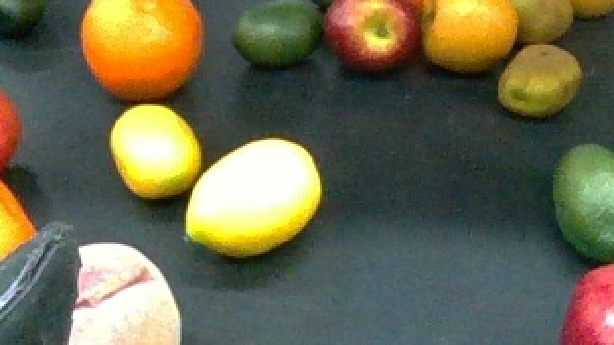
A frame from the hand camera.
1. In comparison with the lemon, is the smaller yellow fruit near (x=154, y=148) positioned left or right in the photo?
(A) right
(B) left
B
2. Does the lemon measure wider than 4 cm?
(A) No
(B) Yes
B
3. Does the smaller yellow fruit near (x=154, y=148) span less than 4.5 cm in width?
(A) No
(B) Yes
A
